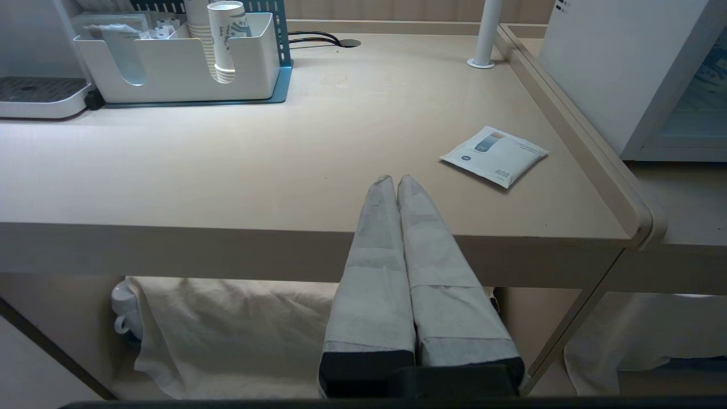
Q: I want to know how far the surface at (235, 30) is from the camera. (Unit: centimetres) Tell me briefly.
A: 57.3 cm from the camera.
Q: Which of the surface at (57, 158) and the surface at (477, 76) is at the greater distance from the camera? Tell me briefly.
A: The surface at (477, 76), by depth.
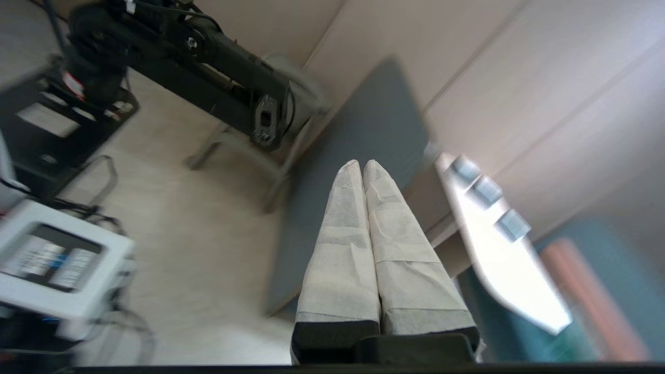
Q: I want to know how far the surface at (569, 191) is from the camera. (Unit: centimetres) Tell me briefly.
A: 200.2 cm from the camera.
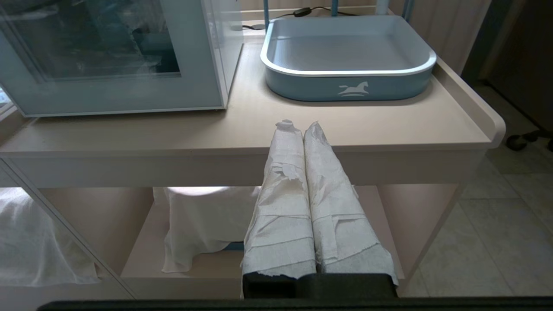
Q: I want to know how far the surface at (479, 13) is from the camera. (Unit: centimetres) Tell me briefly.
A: 94.5 cm from the camera.
